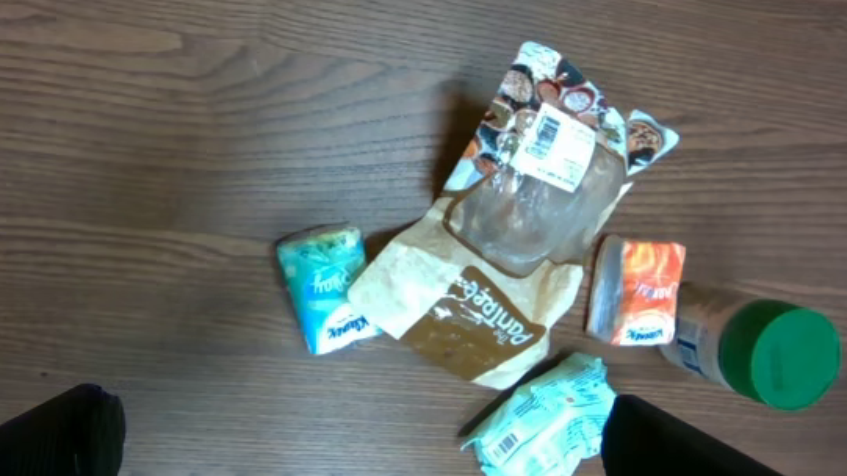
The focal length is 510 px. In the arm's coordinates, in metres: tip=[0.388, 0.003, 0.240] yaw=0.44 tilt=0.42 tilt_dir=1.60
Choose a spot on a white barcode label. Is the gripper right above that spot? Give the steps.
White barcode label: at (553, 155)
Spot straight below the gripper: (293, 264)
Error right in the image ≈ 0.148 m
Error up in the image ≈ 0.067 m
Image right, in the arm's axes = (cos(yaw), sin(yaw)) = (cos(0.44), sin(0.44)) = (0.905, 0.426)
Image up, in the arm's axes = (-sin(yaw), cos(yaw)) = (-0.426, 0.905)
Move = error right · image right + error up · image up = 0.148 · (0.905, 0.426) + 0.067 · (-0.426, 0.905) = (0.105, 0.124) m
Target = tip + move = (0.388, 0.003) + (0.105, 0.124) = (0.493, 0.127) m
Distance to move = √(0.105² + 0.124²) = 0.162 m
Lined up (within 0.02 m)? 0.162 ≥ 0.02, so no
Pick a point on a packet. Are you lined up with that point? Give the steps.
Packet: at (533, 440)
Spot straight below the gripper: (293, 264)
Error right in the image ≈ 0.169 m
Error up in the image ≈ -0.127 m
Image right, in the arm's axes = (cos(yaw), sin(yaw)) = (cos(0.44), sin(0.44)) = (0.905, 0.426)
Image up, in the arm's axes = (-sin(yaw), cos(yaw)) = (-0.426, 0.905)
Move = error right · image right + error up · image up = 0.169 · (0.905, 0.426) + (-0.127) · (-0.426, 0.905) = (0.207, -0.043) m
Target = tip + move = (0.388, 0.003) + (0.207, -0.043) = (0.595, -0.040) m
Distance to move = √(0.207² + (-0.043)²) = 0.211 m
Lined up (within 0.02 m)? 0.211 ≥ 0.02, so no
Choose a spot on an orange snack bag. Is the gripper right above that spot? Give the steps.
Orange snack bag: at (641, 265)
Spot straight below the gripper: (293, 264)
Error right in the image ≈ 0.238 m
Error up in the image ≈ -0.002 m
Image right, in the arm's axes = (cos(yaw), sin(yaw)) = (cos(0.44), sin(0.44)) = (0.905, 0.426)
Image up, in the arm's axes = (-sin(yaw), cos(yaw)) = (-0.426, 0.905)
Move = error right · image right + error up · image up = 0.238 · (0.905, 0.426) + (-0.002) · (-0.426, 0.905) = (0.216, 0.100) m
Target = tip + move = (0.388, 0.003) + (0.216, 0.100) = (0.604, 0.103) m
Distance to move = √(0.216² + 0.100²) = 0.238 m
Lined up (within 0.02 m)? 0.238 ≥ 0.02, so no
